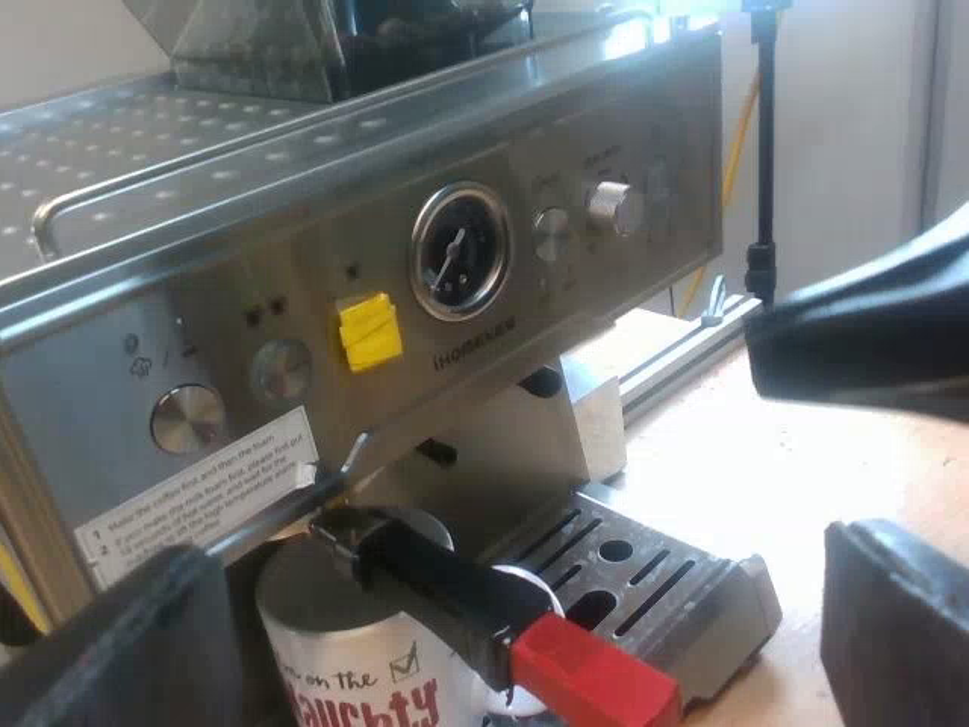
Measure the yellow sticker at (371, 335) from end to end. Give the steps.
Physical size ≈ 2.2 cm
Edges: (359, 300), (381, 364)
Apparent size = √((381 − 359)² + (364 − 300)²) = 68 px
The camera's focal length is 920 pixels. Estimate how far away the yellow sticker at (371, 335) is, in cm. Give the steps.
Depth = focal length × physical size ÷ apparent size = 920 × 2.2 ÷ 68 = 29.8 cm
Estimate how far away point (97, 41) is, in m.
0.476
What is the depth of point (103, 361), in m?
0.222
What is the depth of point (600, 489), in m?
0.564
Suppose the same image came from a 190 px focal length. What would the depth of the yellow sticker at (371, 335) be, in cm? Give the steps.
Depth = focal length × physical size ÷ apparent size = 190 × 2.2 ÷ 68 = 6.1 cm
